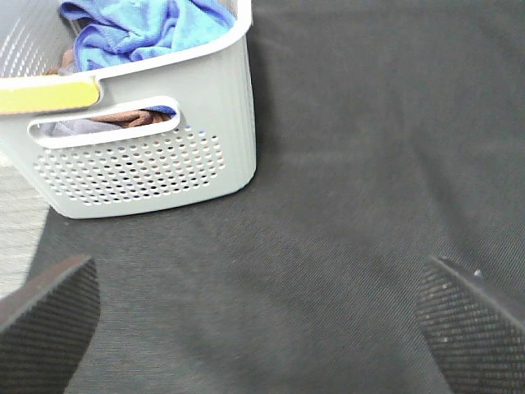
Prompt: Would the grey basket located at (163, 163) get closer to the centre if the camera's view shifted left?
Response: Yes.

Prompt: Hit the grey basket located at (163, 163) from its left side, as seen in the image: would it move toward the picture's middle?
Response: Yes.

